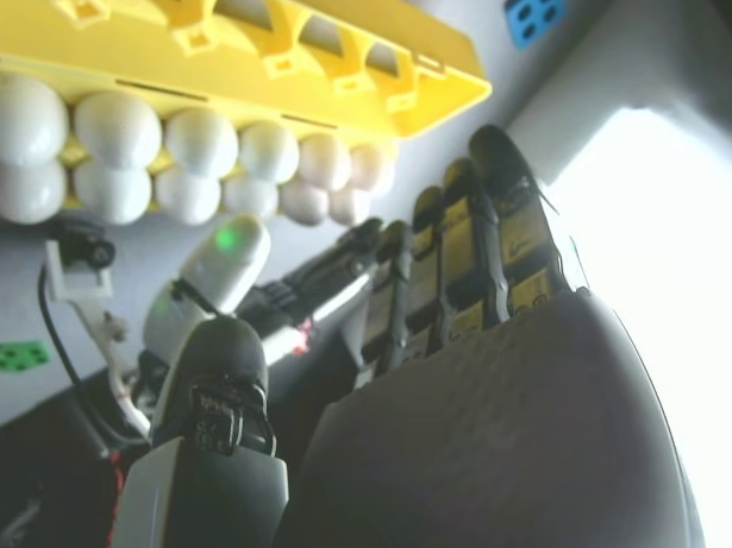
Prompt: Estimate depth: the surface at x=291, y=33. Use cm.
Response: Approx. 20.8 cm

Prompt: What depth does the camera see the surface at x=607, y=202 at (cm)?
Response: Approx. 36.3 cm

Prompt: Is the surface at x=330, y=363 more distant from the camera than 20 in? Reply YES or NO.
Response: YES

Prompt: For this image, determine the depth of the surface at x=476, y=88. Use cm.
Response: Approx. 27.6 cm

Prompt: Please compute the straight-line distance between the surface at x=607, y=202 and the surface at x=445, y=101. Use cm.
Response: Approx. 19.3 cm

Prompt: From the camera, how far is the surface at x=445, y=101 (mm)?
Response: Approx. 299 mm

